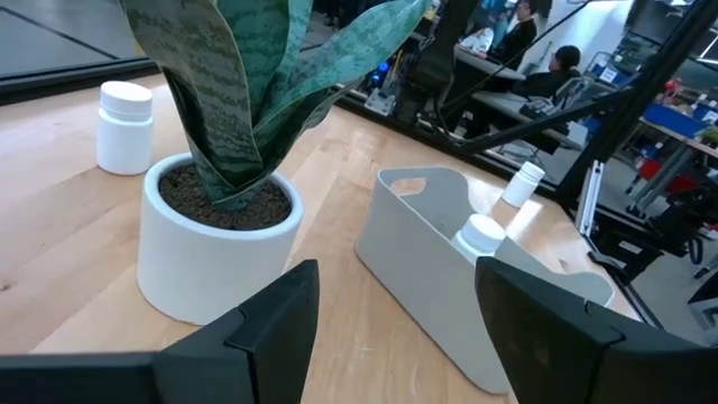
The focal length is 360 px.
1. With respect to the picture, does the round white bottle at x=126, y=97 head down or up to reach the white pot at x=208, y=265?
Down
2. State which way the white pot at x=208, y=265 must move sideways for it to be horizontally centred in the photo.
Right
